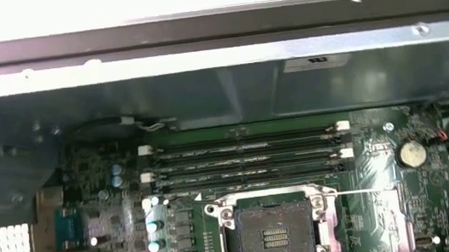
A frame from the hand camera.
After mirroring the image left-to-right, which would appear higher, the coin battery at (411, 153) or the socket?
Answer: The coin battery.
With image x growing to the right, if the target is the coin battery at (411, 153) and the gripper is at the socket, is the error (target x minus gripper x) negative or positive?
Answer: Positive.
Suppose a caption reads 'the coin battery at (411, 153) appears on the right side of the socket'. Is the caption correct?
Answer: Yes.
